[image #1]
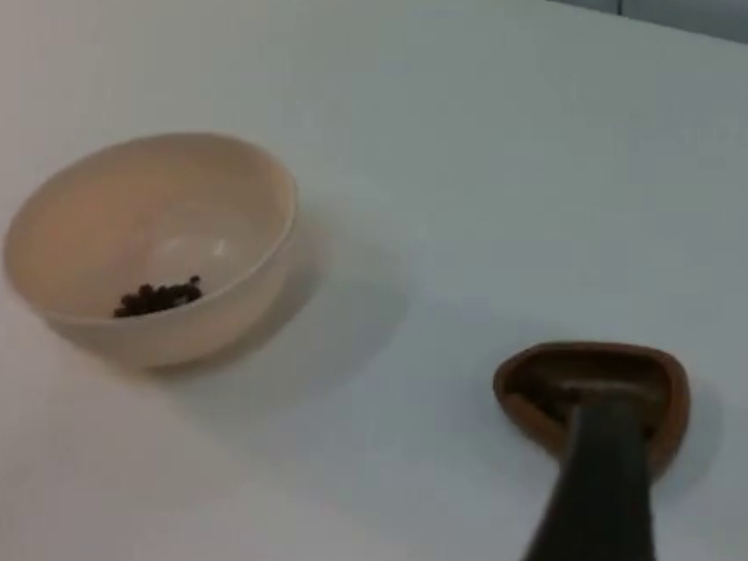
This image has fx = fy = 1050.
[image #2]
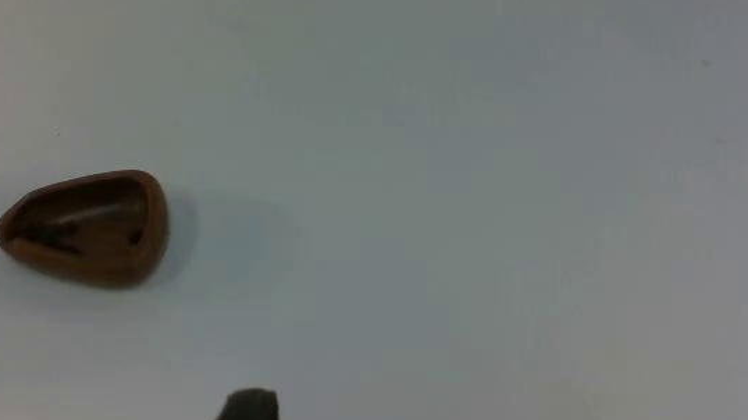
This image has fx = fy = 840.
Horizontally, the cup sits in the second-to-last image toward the right.
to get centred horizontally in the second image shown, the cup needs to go right.
